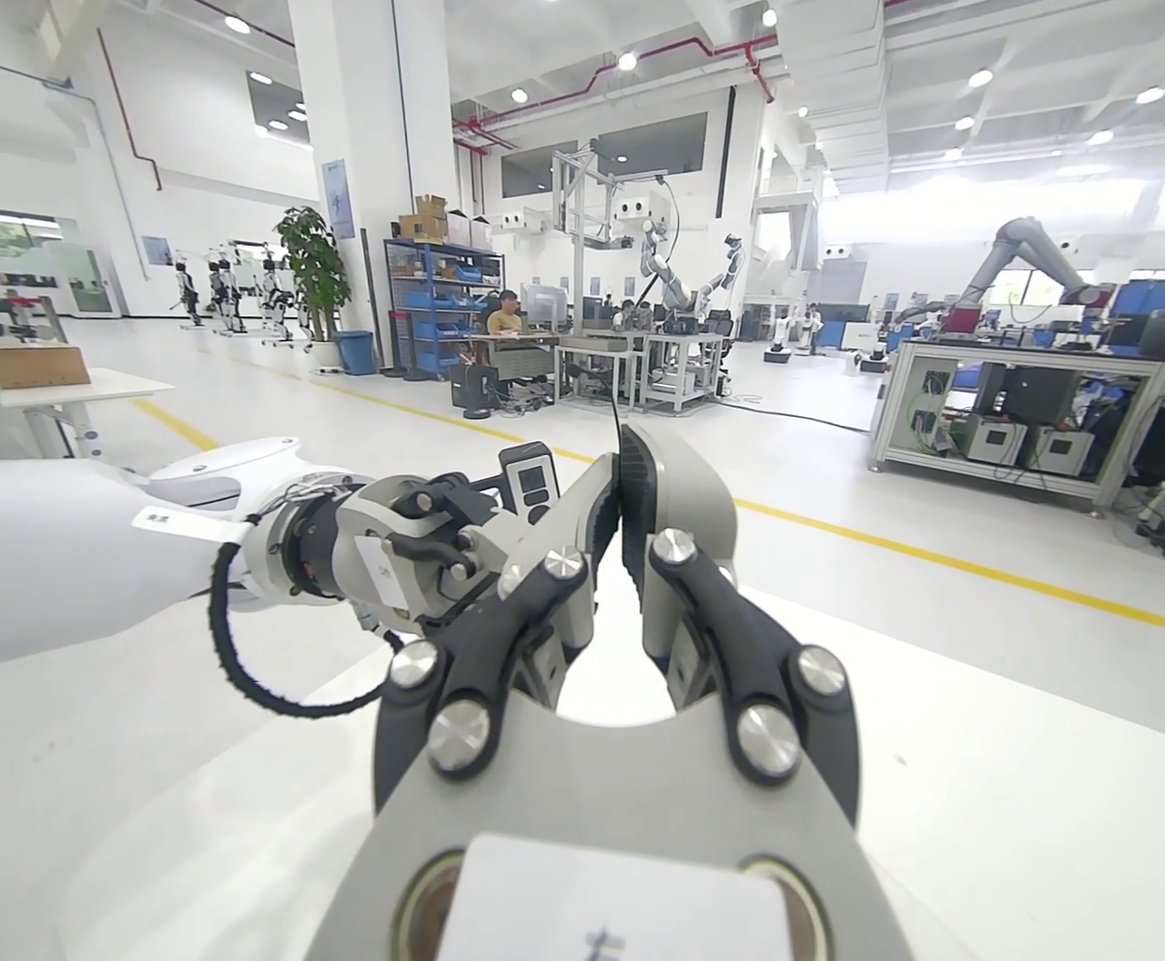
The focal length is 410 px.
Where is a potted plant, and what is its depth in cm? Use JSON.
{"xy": [307, 247], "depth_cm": 441.2}
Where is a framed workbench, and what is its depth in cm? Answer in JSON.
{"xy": [1012, 409], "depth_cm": 272.2}
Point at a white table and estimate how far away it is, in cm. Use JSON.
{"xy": [982, 819], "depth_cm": 33.8}
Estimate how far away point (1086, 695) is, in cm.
123.3
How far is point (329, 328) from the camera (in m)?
4.830
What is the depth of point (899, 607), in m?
1.589
